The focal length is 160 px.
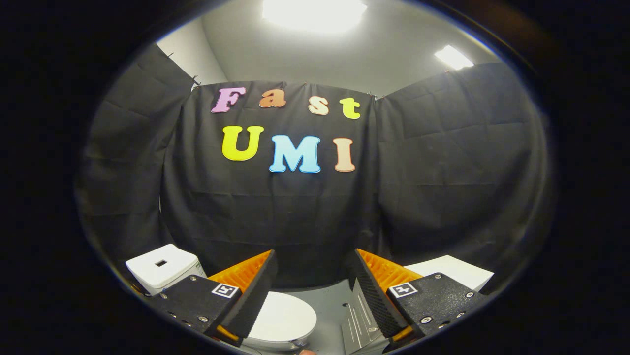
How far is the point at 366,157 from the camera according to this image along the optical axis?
1.19 metres

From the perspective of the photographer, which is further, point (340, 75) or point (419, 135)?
point (340, 75)

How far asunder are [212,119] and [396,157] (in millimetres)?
1453

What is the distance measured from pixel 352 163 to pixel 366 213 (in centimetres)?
44.0

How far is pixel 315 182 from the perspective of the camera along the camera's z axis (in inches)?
43.06

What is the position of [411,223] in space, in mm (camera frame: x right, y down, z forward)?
(539, 266, 819)

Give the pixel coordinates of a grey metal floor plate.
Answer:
[352, 315]

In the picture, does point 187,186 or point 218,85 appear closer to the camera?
point 187,186

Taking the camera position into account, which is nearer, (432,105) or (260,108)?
(432,105)

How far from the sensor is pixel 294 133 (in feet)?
3.67

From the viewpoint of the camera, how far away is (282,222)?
1.01 metres

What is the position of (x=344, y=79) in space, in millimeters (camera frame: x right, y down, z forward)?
(441, -2126, 2271)

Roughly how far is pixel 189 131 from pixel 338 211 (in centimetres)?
135.9

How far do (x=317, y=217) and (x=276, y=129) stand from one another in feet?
2.59

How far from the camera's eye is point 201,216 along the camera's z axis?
87.6 centimetres

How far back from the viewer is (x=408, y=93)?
99.2 cm

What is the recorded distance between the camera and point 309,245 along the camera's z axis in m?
1.04

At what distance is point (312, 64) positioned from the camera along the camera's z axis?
79.21 inches
